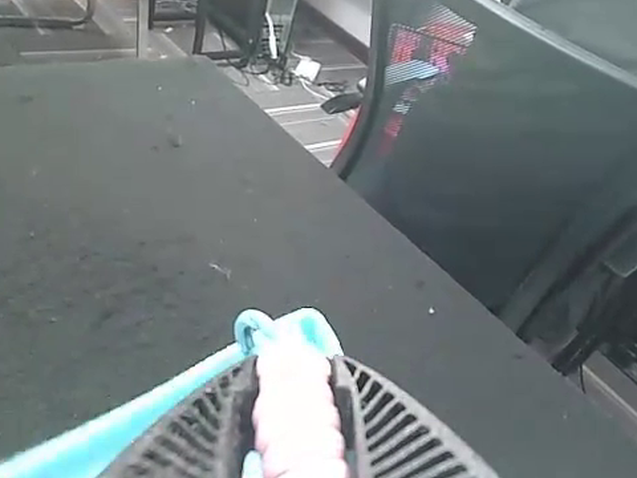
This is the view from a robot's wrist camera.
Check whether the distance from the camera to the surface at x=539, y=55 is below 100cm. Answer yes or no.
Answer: Yes.
